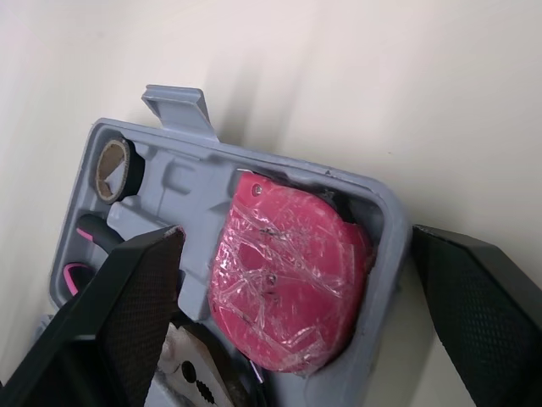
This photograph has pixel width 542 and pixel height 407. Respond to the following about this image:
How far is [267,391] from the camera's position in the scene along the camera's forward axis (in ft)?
0.389

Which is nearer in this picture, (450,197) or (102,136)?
(450,197)

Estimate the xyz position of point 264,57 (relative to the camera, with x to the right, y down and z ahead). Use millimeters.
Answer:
(-3, -66, 146)

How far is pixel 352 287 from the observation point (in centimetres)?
8.7

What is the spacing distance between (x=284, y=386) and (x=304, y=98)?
0.349ft

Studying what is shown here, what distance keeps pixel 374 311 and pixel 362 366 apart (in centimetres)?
1.5

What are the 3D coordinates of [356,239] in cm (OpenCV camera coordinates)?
(2.3, 0.9, 9.0)

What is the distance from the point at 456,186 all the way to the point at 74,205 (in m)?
0.209

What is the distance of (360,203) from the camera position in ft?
0.321

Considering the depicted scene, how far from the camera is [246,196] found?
0.381 feet

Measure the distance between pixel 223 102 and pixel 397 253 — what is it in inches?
4.38

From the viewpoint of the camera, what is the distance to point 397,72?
4.29 inches

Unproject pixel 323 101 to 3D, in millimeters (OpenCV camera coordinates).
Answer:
(20, -39, 125)

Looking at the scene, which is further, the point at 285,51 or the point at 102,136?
the point at 102,136

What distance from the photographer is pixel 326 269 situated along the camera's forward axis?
9.3 cm

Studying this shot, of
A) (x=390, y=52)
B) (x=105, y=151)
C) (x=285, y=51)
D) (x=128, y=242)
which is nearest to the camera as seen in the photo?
(x=128, y=242)

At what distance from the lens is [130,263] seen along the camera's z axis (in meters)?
0.069

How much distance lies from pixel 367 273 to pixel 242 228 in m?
0.046

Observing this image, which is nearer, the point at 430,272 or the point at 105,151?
the point at 430,272

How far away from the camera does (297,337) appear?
0.096 m

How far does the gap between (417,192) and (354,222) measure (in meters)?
0.022

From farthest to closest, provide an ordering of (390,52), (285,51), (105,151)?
(105,151)
(285,51)
(390,52)

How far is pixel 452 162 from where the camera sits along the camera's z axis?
0.094 metres
